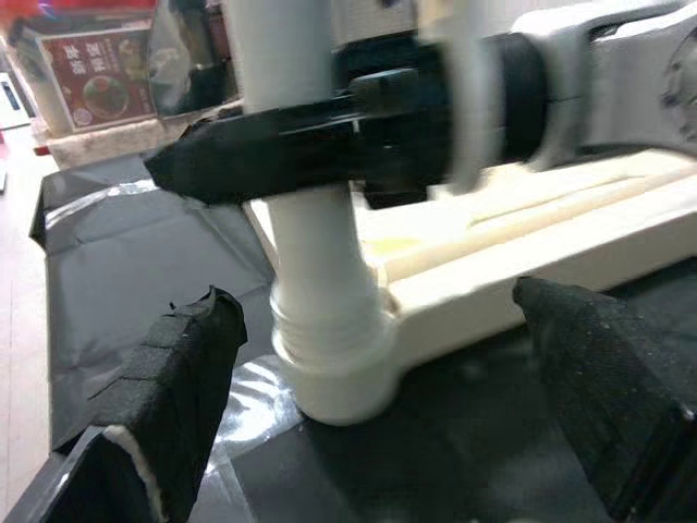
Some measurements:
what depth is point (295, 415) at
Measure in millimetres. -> 220
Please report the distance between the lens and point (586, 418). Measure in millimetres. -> 77
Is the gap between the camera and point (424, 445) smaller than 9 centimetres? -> no
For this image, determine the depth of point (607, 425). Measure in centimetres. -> 7.1
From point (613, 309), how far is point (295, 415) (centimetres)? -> 17.6
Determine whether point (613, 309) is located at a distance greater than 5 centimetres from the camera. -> yes
